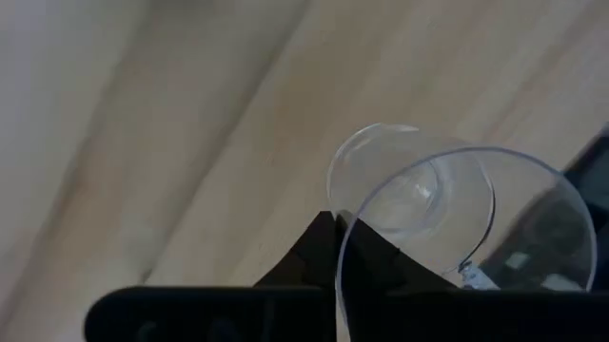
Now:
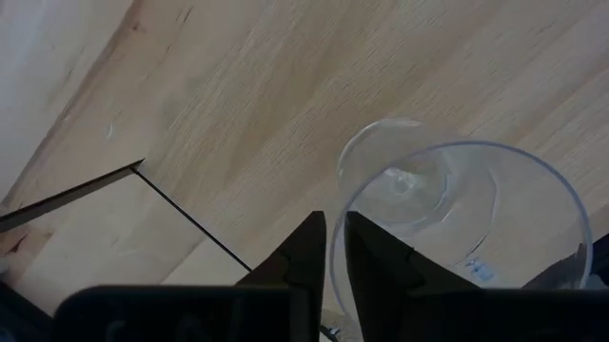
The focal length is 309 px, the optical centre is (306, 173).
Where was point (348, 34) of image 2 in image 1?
[282, 178]
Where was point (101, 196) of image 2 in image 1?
hidden
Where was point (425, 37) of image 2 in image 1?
[342, 167]
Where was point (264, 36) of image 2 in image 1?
[212, 195]
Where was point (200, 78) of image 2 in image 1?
[156, 210]
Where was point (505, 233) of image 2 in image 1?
hidden
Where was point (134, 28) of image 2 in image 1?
[80, 183]
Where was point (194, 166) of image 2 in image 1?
hidden
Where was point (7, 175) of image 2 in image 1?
out of view
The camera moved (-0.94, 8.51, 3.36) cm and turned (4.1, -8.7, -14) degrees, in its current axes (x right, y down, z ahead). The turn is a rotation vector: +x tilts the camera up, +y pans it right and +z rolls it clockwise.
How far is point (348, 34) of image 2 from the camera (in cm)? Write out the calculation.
Same point in image 1: (282, 178)
Lens distortion: small
Without the rotation = (282, 178) rotated by (-4.1, 8.7, 14) degrees = (325, 200)
Parallax in y = 200 - 34 = 166 px
Pixels from centre = 200 - 173 = 27 px
Depth = (focal length * move down - pixels from centre * move ahead) / parallax = (309 * 8.51 - 27 * 3.36) / 166 = (2629.59 - 90.72) / 166 = 2538.87 / 166 = 15.3 cm
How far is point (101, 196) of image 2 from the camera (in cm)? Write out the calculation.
Same point in image 1: hidden, so can't triangulate
Depth by eye ~ 24.1 cm
